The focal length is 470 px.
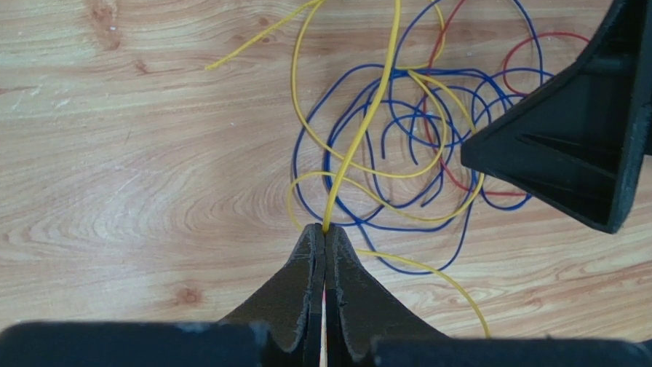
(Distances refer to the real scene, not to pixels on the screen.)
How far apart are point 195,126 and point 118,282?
0.10m

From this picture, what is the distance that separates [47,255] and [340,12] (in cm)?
23.2

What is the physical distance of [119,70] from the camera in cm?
27.4

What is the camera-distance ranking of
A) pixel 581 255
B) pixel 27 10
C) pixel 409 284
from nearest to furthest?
1. pixel 27 10
2. pixel 409 284
3. pixel 581 255

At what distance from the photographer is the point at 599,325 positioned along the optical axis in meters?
0.39

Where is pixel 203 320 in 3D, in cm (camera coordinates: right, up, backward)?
(-7.8, -8.6, -29.9)

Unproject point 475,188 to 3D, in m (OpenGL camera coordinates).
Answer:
(0.108, -0.004, -0.341)

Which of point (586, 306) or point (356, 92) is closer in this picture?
point (356, 92)

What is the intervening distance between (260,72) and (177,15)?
59mm

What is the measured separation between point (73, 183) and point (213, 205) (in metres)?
0.08

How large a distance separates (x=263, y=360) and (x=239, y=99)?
0.895 feet

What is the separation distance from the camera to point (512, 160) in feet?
0.69

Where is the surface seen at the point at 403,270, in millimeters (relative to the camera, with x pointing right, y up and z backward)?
(54, -61, -334)

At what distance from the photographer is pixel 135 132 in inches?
11.00

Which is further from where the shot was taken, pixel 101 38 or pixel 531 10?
pixel 531 10

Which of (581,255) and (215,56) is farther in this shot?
(581,255)

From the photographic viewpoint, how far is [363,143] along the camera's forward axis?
318 mm

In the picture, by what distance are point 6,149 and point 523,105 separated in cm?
27.0

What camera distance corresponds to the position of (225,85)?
0.29 m

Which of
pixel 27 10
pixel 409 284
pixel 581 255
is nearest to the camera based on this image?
pixel 27 10

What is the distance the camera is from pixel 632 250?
38.9 centimetres

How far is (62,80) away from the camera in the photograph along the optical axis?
267 mm

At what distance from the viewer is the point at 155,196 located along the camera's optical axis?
11.24 inches
